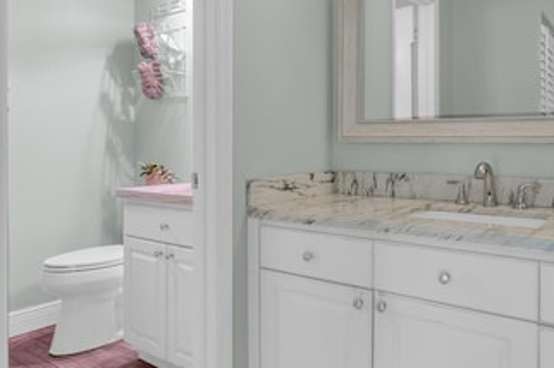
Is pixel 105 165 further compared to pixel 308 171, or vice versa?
pixel 105 165

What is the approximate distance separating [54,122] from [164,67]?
0.75 m

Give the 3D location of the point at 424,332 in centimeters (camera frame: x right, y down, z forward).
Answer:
(44, 43, 136)

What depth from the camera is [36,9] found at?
9.50 ft

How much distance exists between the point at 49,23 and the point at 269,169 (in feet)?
6.46

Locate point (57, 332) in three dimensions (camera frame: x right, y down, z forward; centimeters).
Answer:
(-114, 78, 265)

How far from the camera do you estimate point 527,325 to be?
1.15 meters

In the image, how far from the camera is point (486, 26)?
1778mm

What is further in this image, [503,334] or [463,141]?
[463,141]

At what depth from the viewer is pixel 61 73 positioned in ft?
9.96

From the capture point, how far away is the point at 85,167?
3.20m

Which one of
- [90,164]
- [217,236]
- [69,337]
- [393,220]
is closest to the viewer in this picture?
[393,220]

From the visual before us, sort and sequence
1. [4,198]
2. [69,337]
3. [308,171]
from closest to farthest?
[4,198]
[308,171]
[69,337]

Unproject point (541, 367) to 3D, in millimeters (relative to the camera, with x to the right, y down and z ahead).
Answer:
(670, 460, 1138)

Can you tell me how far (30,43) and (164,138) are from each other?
3.11 feet

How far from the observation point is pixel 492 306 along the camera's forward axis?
1210mm

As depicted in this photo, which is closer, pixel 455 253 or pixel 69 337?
pixel 455 253

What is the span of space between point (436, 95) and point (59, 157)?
236 centimetres

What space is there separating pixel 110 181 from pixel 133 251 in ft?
3.75

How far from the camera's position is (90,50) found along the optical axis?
10.4 feet

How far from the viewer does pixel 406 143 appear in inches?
78.8

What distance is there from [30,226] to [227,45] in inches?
77.8

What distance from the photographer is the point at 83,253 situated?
2791 mm
